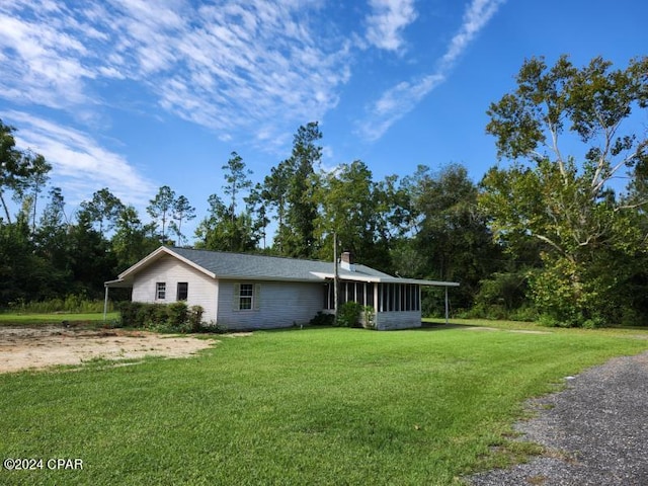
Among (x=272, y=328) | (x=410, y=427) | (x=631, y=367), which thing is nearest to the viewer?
(x=410, y=427)

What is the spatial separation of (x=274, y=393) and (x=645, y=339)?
53.7ft

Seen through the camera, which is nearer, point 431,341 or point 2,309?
point 431,341

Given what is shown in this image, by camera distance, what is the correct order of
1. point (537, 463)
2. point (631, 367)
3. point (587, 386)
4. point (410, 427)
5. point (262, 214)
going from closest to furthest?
point (537, 463) < point (410, 427) < point (587, 386) < point (631, 367) < point (262, 214)

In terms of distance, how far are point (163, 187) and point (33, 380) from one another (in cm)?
4662

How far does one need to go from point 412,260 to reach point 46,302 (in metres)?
25.7

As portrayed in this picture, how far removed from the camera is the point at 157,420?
15.3ft

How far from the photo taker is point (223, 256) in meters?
19.3

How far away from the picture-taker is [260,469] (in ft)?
11.6

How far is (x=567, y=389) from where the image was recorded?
7082mm

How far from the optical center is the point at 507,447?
14.1 feet

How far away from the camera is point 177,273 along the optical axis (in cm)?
1803

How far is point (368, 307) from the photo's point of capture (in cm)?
1923

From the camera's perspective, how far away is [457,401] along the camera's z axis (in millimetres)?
5965

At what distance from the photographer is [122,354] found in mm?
9672

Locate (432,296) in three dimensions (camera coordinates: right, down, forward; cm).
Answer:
(775, 378, 3095)

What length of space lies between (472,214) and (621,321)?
37.6 ft

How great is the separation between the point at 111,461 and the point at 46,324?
1717cm

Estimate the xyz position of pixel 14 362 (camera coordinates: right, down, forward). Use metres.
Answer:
(-5.92, 2.30, 8.33)

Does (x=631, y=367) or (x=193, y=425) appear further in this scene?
(x=631, y=367)

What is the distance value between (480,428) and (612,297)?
23.8 m

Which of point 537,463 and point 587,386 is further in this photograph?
point 587,386

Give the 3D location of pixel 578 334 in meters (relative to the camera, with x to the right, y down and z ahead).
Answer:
(10.67, 3.84, 18.22)
